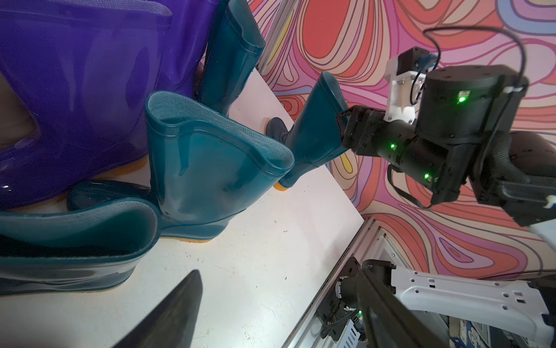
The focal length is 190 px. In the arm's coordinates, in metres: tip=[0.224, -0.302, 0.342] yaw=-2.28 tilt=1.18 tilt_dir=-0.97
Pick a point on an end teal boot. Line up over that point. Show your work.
End teal boot: pixel (53, 266)
Spot straight below the gripper: (176, 313)
Offset right in the picture ≈ -0.101 m
Offset up in the picture ≈ 0.008 m
Picture right, in the arm's axes = (cos(yaw), sin(yaw)) = (cos(-2.28), sin(-2.28)) = (-0.651, -0.759)
Picture up, in the arm's axes = (-sin(yaw), cos(yaw)) = (0.759, -0.651)
Move = offset right × picture right + offset up × picture up = -0.101 × (-0.651, -0.759) + 0.008 × (0.759, -0.651) = (0.072, 0.071) m
Goal = tip + move = (0.224, -0.302) + (0.072, 0.071) = (0.296, -0.231) m
Distance to move = √(0.072² + 0.071²) = 0.101 m
Lined up to begin with (within 0.02 m)? 0.101 ≥ 0.02, so no
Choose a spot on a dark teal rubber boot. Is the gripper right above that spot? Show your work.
Dark teal rubber boot: pixel (313, 140)
Spot straight below the gripper: (176, 313)
Offset right in the picture ≈ 0.172 m
Offset up in the picture ≈ 0.291 m
Picture right, in the arm's axes = (cos(yaw), sin(yaw)) = (cos(-2.28), sin(-2.28)) = (-0.651, -0.759)
Picture up, in the arm's axes = (-sin(yaw), cos(yaw)) = (0.759, -0.651)
Move = offset right × picture right + offset up × picture up = 0.172 × (-0.651, -0.759) + 0.291 × (0.759, -0.651) = (0.109, -0.320) m
Goal = tip + move = (0.224, -0.302) + (0.109, -0.320) = (0.333, -0.622) m
Distance to move = √(0.109² + (-0.320)²) = 0.338 m
Lined up (within 0.02 m)? 0.338 ≥ 0.02, so no
